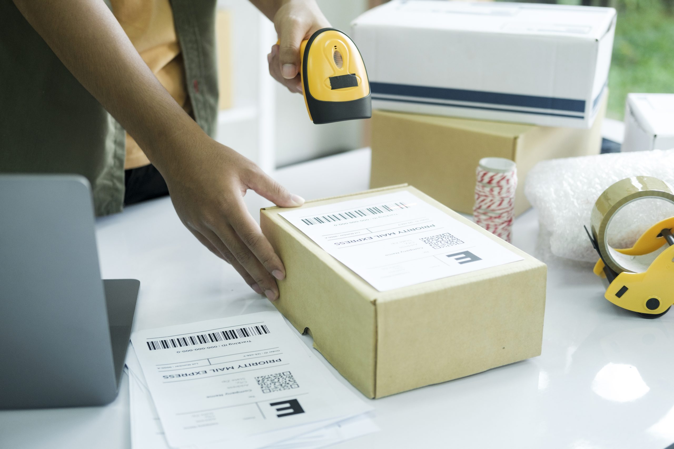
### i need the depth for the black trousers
1189 millimeters

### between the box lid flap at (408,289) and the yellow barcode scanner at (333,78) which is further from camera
The yellow barcode scanner

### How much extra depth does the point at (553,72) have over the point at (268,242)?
218 millimeters

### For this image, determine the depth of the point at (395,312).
751 millimeters

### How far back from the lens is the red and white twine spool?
1004 millimeters

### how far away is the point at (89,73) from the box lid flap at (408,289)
381 millimeters

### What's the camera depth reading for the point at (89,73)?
873 millimeters

